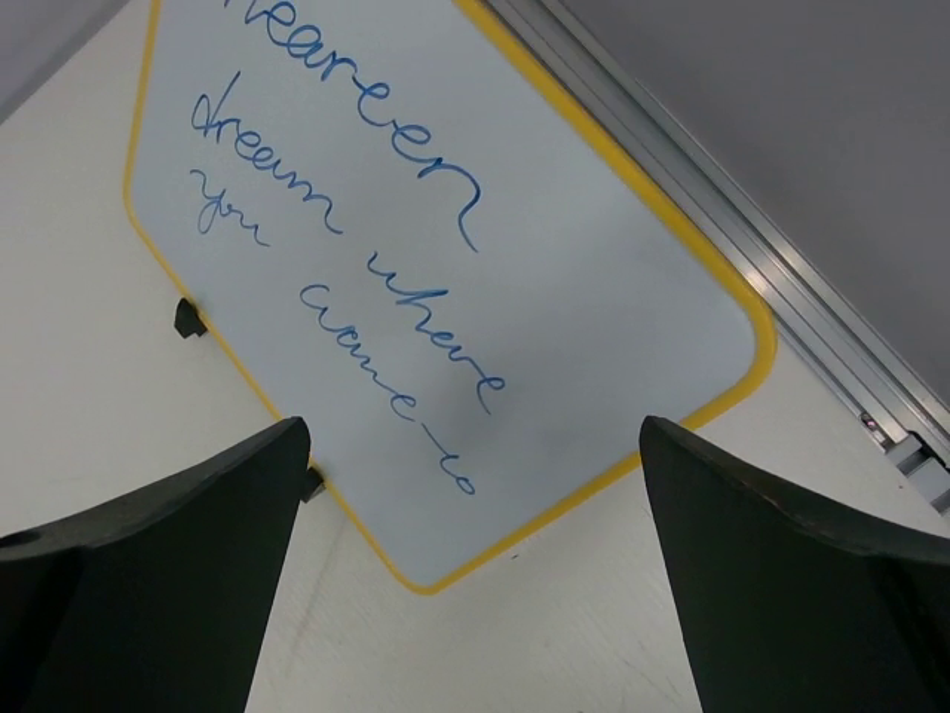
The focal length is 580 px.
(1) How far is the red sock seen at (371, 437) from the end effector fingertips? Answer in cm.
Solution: Not in frame
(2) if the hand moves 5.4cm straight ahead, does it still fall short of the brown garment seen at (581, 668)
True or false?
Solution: Can't see any brown garment
